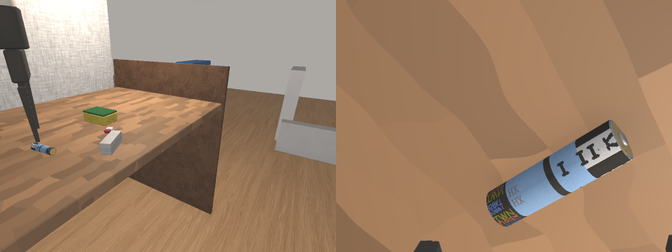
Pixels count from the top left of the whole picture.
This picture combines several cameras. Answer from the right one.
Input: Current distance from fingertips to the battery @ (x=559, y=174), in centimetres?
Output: 3.2cm.
